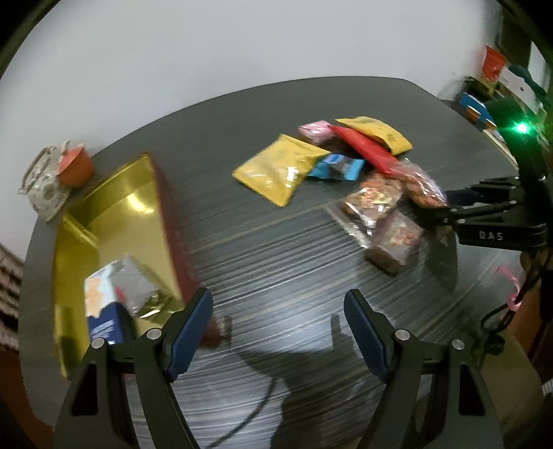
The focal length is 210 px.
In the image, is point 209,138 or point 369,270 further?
point 209,138

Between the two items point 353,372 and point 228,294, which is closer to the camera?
point 353,372

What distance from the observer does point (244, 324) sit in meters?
0.155

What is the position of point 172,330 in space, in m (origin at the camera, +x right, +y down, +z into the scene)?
(-0.040, 0.037, 0.069)

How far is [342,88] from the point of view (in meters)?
0.376

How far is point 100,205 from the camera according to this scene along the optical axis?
223 millimetres

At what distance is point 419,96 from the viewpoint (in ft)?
1.247

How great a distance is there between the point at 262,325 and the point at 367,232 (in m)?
0.119

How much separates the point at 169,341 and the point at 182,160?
0.273 m

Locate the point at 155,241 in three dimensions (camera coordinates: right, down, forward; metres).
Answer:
(-0.129, 0.009, 0.201)

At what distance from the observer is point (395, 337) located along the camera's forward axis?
0.067m

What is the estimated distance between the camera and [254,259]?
184 mm

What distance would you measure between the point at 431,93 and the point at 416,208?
0.747m

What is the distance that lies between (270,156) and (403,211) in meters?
0.157

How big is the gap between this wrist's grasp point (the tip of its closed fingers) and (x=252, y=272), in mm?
51

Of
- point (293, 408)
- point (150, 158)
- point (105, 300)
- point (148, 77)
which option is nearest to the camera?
point (293, 408)

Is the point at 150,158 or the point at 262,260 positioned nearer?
the point at 262,260

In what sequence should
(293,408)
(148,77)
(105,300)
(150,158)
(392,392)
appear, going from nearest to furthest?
(392,392) → (293,408) → (105,300) → (150,158) → (148,77)

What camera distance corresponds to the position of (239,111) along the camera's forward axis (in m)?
0.337

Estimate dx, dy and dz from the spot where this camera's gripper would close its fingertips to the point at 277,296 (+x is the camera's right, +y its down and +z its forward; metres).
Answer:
(0.001, 0.016, 0.034)

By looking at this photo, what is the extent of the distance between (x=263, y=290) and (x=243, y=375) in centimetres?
7.1

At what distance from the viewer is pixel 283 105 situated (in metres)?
0.334

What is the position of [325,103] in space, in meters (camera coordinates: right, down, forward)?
(0.089, -0.238, 0.332)

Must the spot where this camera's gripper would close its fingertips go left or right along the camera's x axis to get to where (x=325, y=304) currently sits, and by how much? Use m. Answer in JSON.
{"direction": "right", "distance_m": 0.038}

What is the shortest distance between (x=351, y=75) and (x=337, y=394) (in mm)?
648

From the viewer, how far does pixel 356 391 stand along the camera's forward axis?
118 mm

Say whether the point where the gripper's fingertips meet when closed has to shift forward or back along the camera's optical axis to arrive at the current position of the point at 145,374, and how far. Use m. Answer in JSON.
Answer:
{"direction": "back", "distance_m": 0.086}
